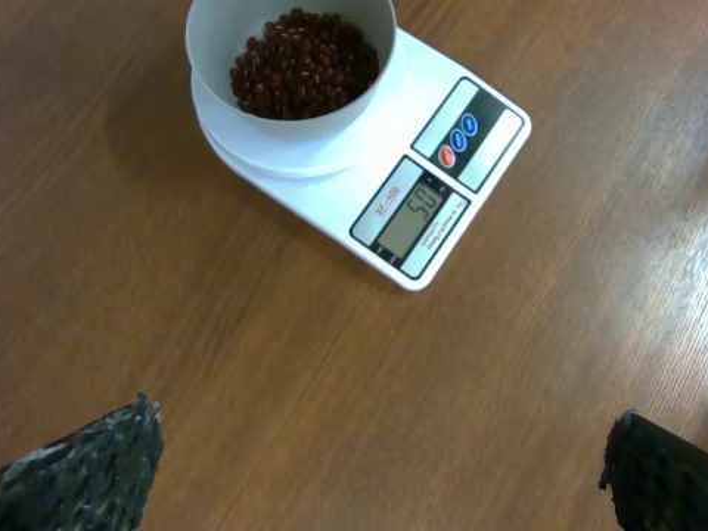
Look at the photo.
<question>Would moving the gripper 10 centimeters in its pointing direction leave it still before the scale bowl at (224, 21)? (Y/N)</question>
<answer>Y.</answer>
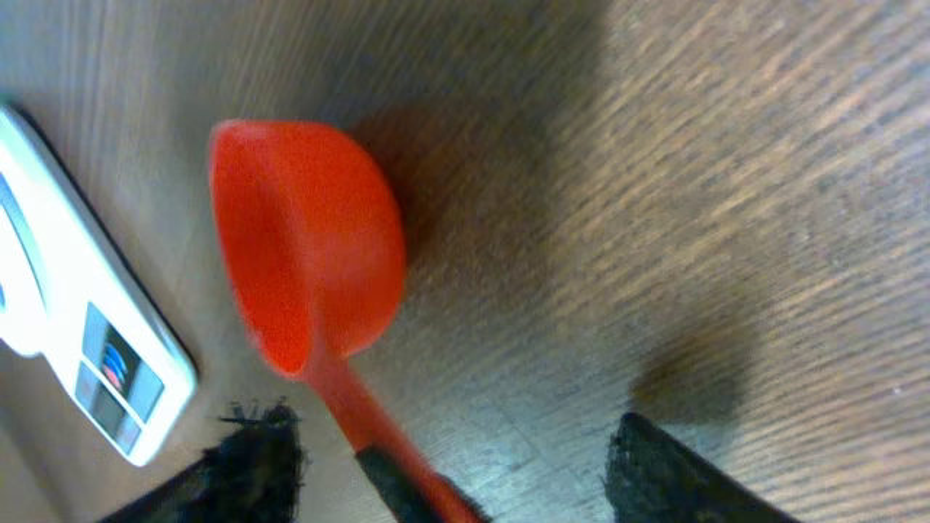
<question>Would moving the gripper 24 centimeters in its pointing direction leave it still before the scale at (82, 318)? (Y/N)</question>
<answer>N.</answer>
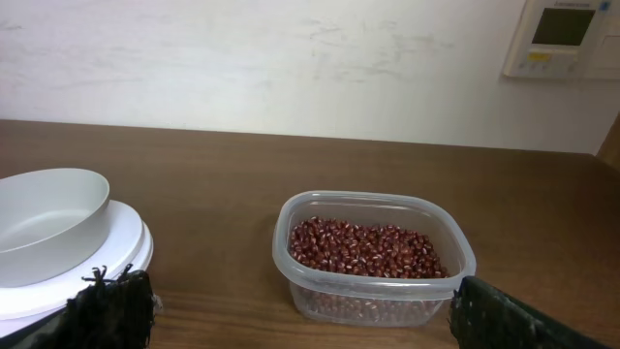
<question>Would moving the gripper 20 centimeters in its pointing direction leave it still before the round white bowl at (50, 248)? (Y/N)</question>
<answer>N.</answer>
